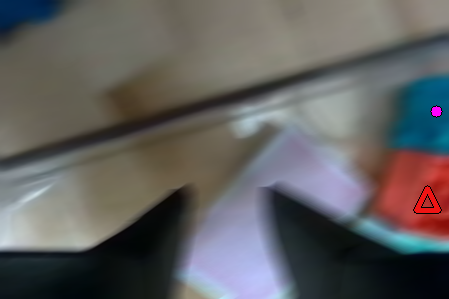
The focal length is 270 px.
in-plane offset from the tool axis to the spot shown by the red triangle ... right: 0.09 m / down: 0.00 m
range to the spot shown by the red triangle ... 0.12 m
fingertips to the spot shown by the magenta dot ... 0.10 m
